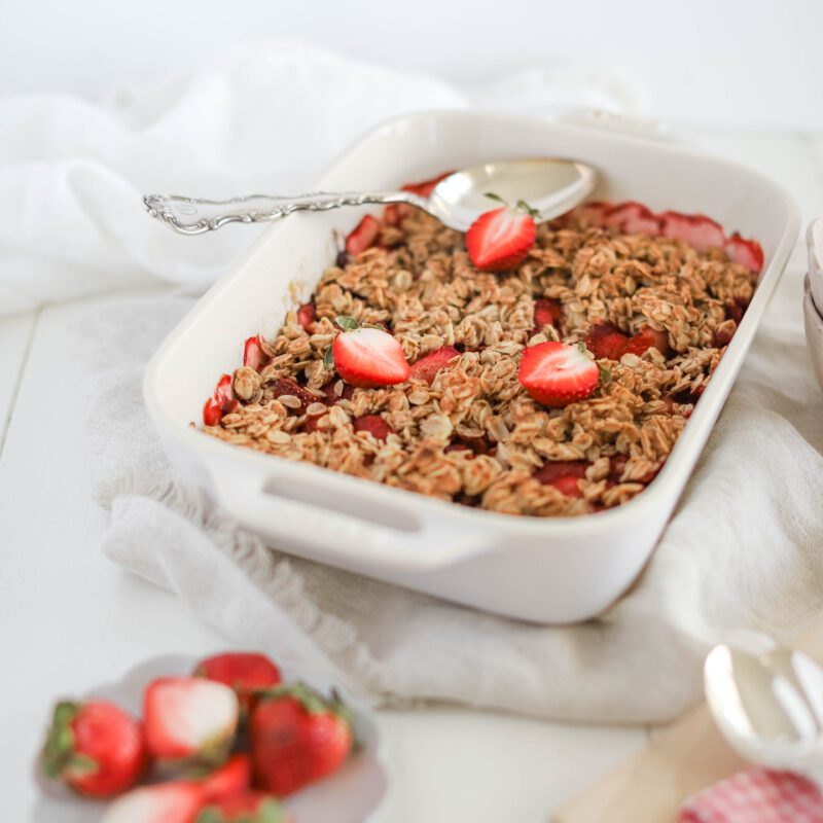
[request] 50 millimeters wide hole, the whole strawberry at pixel (297, 739) pass or not
(a) Yes
(b) No
[reply] a
[request] 100 millimeters wide hole, the strawberry crisp at pixel (500, 357) pass or not
(a) No
(b) Yes
[reply] a
[request] 100 millimeters wide hole, the white baking dish at pixel (407, 519) pass or not
(a) Yes
(b) No
[reply] b
[request] Which of the strawberry crisp at pixel (500, 357) and the white baking dish at pixel (407, 519) is the camera farther from?
(a) the strawberry crisp
(b) the white baking dish
[reply] a
[request] I want to know how far the whole strawberry at pixel (297, 739) is from the camera.
(a) 328 millimeters
(b) 1061 millimeters
(c) 590 millimeters
(d) 182 millimeters
[reply] c
[request] How far would I have to move to get from the whole strawberry at pixel (297, 739) to the white baking dish at pixel (407, 519) in a straight line?
(a) 93 millimeters
(b) 263 millimeters
(c) 157 millimeters
[reply] a
